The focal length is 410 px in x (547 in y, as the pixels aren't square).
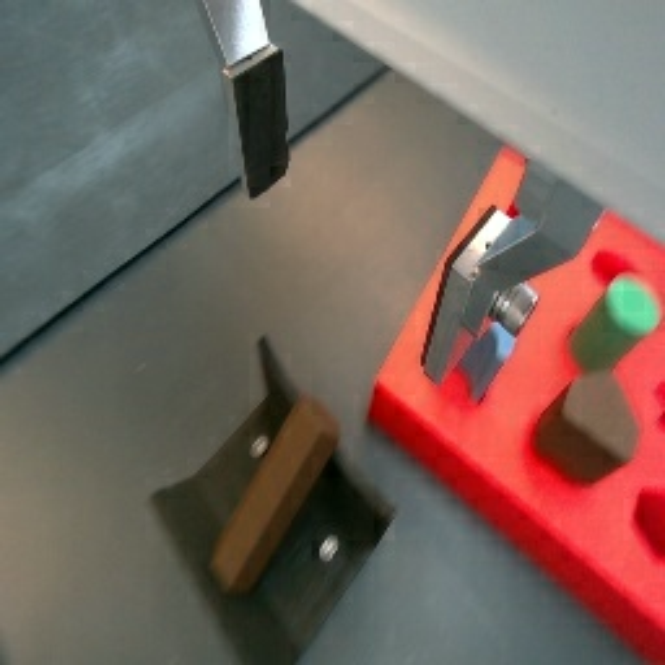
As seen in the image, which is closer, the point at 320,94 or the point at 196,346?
the point at 196,346

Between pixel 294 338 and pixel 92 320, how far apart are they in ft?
0.594

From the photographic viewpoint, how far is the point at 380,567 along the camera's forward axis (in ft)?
0.944

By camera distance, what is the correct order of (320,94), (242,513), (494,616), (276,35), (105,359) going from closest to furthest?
(242,513) < (494,616) < (105,359) < (276,35) < (320,94)

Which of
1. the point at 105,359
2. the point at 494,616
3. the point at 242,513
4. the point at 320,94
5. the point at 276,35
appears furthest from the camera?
the point at 320,94

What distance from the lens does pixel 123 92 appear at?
365 millimetres

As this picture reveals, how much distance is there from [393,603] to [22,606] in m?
0.252

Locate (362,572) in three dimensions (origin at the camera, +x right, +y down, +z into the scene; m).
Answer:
(0.026, 0.128, 0.286)

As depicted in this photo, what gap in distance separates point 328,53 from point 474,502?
15.31 inches

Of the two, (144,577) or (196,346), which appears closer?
(144,577)

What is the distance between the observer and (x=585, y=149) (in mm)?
65

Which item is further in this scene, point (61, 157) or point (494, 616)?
point (61, 157)

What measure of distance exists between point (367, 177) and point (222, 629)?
0.340 metres

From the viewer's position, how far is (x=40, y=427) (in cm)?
32.0

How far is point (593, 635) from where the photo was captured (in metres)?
0.275

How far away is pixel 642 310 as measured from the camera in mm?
258

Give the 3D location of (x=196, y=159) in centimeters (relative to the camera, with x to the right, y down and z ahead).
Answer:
(-12.7, -12.8, 39.9)

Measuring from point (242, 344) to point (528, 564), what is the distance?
0.257 metres

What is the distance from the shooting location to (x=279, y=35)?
1.421 feet

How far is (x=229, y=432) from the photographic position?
323mm

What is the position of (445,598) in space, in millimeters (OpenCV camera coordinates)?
(84, 140, 281)

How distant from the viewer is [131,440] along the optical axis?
0.318 m

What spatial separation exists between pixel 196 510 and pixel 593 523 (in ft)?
0.860
